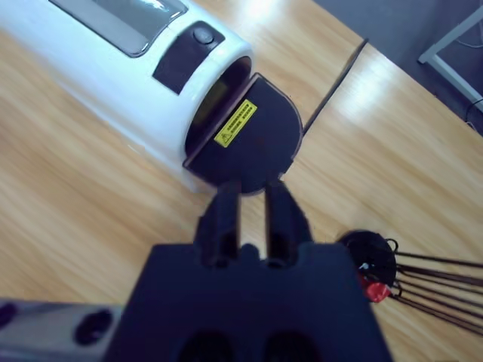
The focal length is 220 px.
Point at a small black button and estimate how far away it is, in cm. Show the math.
Pixel: (201, 34)
Endpoints: (193, 35), (213, 35)
Size in pixels = 213 − 193 = 20 px
Real size ≈ 1.2 cm
Depth = focal length × real size / size in pixels = 220 × 1.2 / 20 = 13.2 cm
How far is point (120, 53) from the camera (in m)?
0.13
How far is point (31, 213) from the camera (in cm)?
30.2
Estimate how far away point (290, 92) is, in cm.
38.6
